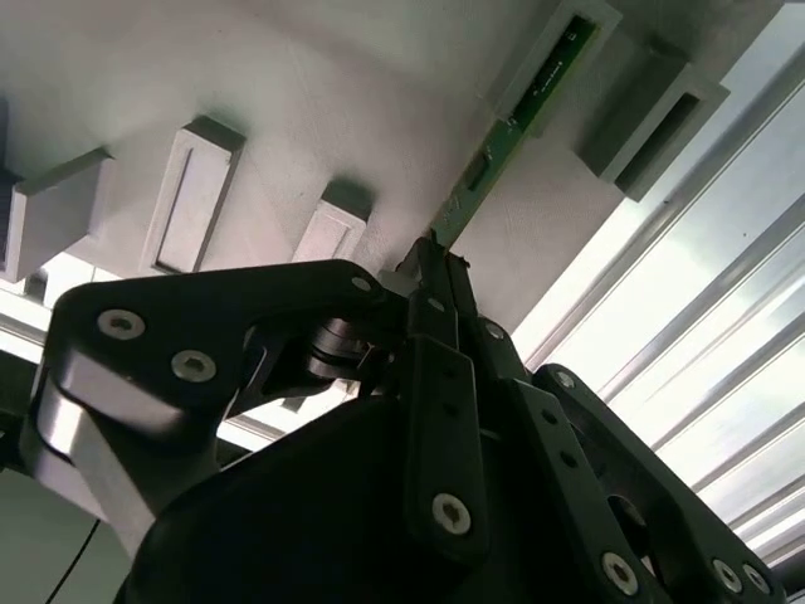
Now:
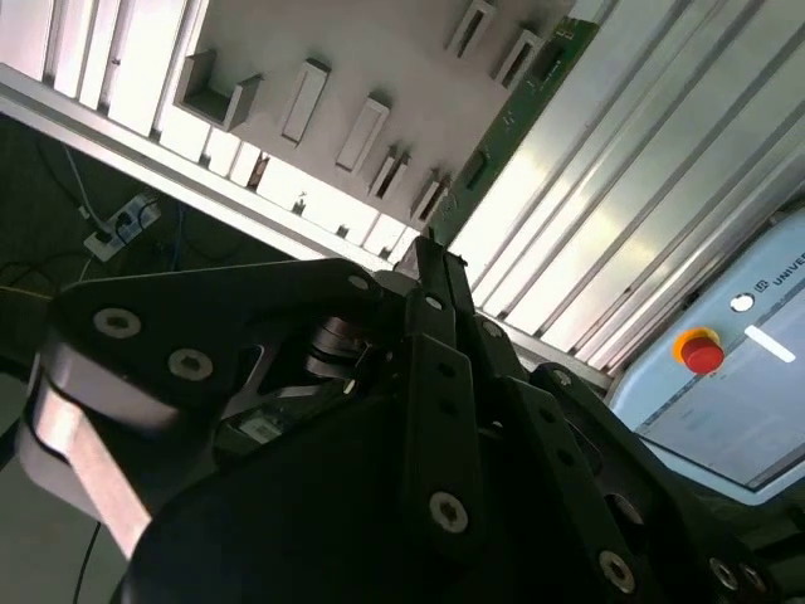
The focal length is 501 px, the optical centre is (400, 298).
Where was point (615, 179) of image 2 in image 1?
[793, 329]
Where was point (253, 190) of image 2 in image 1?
hidden
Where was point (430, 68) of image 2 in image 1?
[453, 136]
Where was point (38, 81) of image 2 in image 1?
out of view
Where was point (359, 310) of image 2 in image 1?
on the gripper
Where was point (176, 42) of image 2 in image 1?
out of view
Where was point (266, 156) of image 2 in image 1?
hidden
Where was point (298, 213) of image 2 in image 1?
hidden
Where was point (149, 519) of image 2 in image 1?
on the gripper
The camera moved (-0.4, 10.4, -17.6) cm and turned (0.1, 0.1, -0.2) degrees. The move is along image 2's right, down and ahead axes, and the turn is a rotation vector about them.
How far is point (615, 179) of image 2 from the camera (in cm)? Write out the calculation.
In image 1: (793, 329)
Lens distortion: small
Without the rotation = (793, 329) rotated by (-0.1, -0.1, 0.2) degrees = (792, 331)
Shift in x = 792 − 615 = 177 px
Pixels from centre = 792 − 400 = 392 px
Depth = (focal length × move right − pixels from centre × move ahead) / shift = (501 × (-0.4) − 392 × (-17.6)) / 177 = (-200.4 − (-6899.2)) / 177 = 6698.8 / 177 = 37.8 cm
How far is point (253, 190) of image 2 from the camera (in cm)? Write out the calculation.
In image 1: hidden, so can't triangulate
Depth ≈ 39.9 cm
